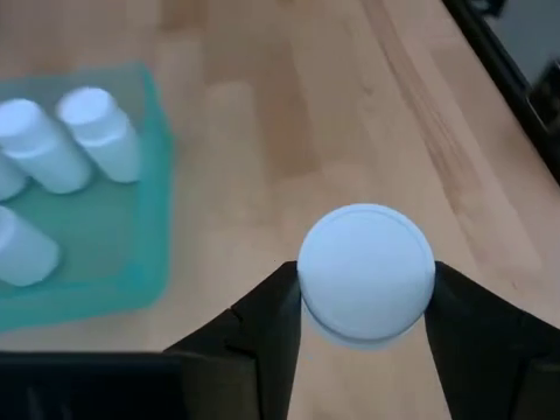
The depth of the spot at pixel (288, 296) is 8.2cm.
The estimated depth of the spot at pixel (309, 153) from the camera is 32.9cm.
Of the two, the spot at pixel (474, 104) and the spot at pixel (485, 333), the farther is the spot at pixel (474, 104).
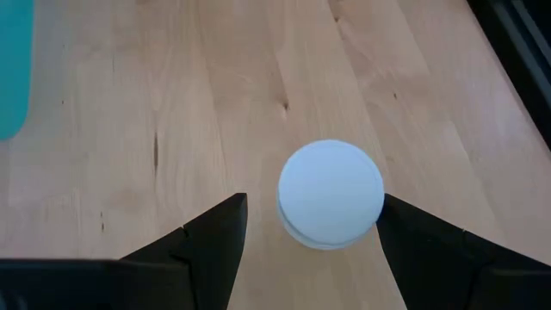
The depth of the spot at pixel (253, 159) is 17.3cm.
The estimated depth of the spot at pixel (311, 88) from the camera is 18.5cm.
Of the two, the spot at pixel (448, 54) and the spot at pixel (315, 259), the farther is the spot at pixel (448, 54).
